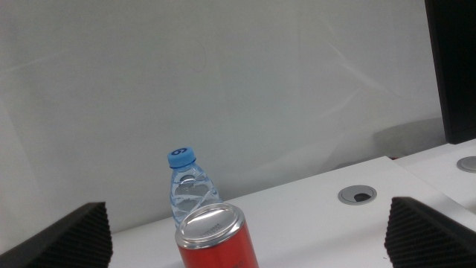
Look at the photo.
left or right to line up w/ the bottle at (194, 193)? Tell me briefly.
Should be left.
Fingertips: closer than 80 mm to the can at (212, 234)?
No.
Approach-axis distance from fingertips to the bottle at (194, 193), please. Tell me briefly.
I'd say 254 mm.
